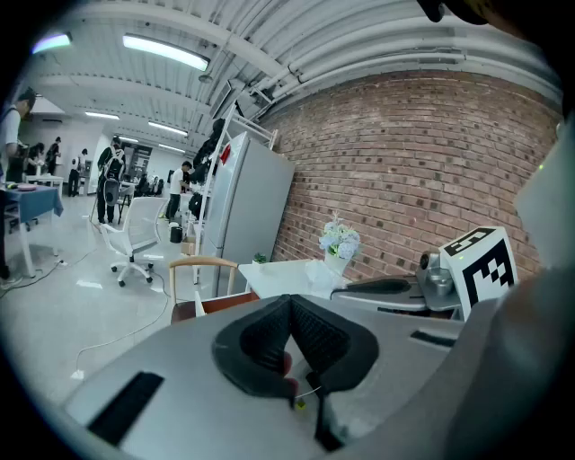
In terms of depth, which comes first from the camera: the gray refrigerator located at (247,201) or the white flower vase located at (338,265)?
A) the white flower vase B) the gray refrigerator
A) the white flower vase
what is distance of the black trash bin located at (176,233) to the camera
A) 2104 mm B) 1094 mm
A) 2104 mm
